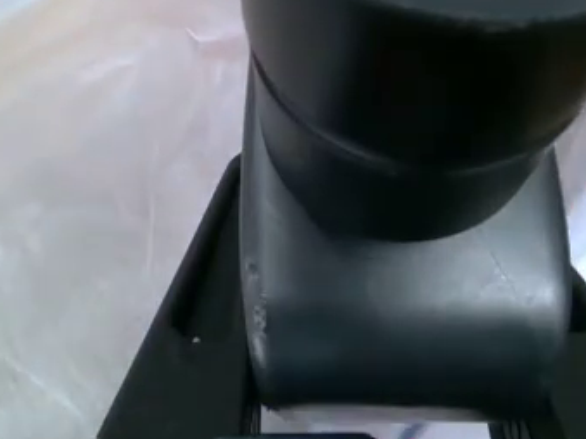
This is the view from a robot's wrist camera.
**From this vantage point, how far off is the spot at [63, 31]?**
Approximately 202 mm

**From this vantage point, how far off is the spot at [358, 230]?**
Approximately 68 mm

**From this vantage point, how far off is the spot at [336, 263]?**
Approximately 70 mm

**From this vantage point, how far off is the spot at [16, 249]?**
Approximately 203 mm

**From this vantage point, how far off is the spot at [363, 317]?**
Approximately 69 mm

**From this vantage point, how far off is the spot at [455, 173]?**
Approximately 55 mm

